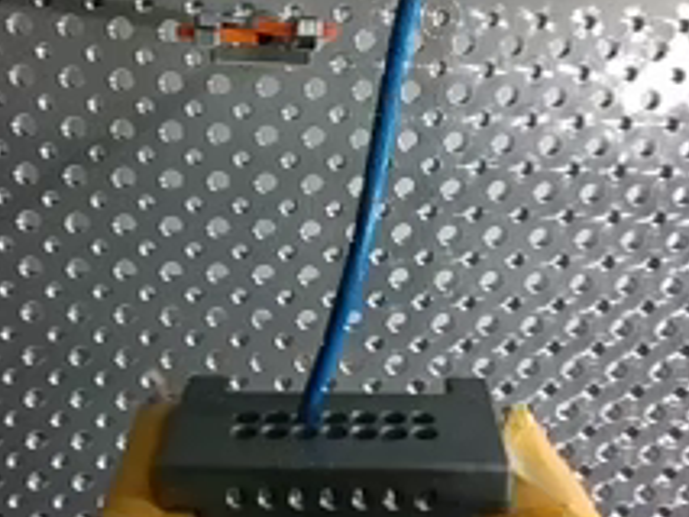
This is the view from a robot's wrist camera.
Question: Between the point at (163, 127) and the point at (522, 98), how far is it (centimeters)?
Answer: The point at (522, 98) and the point at (163, 127) sit about 15.0cm from each other.

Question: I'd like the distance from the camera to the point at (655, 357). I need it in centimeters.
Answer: From where the picture was taken, the point at (655, 357) is about 44.2cm away.

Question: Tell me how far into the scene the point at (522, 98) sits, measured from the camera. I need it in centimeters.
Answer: In this image, the depth of the point at (522, 98) is roughly 41.3cm.

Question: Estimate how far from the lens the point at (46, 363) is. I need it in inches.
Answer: The camera sees the point at (46, 363) at a depth of 16.7in.

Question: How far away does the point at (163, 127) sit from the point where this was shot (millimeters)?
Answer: The distance from the camera to the point at (163, 127) is 405mm.

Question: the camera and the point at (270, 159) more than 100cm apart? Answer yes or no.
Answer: no

